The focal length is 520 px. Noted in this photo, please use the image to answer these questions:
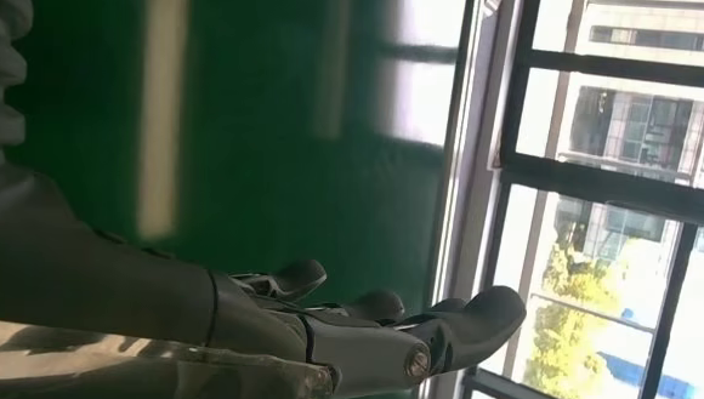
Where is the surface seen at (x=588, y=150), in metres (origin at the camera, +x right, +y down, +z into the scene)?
(1.189, -0.244, 2.550)

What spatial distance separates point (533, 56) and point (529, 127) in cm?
37.1

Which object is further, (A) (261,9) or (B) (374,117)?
(B) (374,117)

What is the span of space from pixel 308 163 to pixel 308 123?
0.04 metres

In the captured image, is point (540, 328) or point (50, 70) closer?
point (50, 70)

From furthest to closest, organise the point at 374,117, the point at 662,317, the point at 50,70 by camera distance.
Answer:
1. the point at 662,317
2. the point at 374,117
3. the point at 50,70

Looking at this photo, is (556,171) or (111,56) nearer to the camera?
(111,56)

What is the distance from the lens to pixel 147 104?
33.9cm

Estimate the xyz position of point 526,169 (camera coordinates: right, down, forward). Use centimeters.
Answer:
(89.6, -15.6, 263.3)

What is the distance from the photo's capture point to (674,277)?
233.5cm

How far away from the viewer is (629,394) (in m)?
2.49

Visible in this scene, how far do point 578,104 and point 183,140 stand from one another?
2.57 meters

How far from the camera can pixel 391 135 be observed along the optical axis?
585mm

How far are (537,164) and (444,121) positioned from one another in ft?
6.85

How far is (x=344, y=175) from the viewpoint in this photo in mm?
528

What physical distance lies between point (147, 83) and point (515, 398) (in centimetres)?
280.8

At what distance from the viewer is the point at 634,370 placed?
2479 mm

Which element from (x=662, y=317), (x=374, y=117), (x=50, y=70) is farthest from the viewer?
(x=662, y=317)

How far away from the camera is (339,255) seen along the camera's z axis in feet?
1.82

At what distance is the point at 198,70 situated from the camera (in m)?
0.36

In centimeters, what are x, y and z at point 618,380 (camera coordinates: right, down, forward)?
(130.3, 88.4, 252.1)

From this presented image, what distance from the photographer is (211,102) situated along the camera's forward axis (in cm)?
37.8

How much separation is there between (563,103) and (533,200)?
52.6 cm
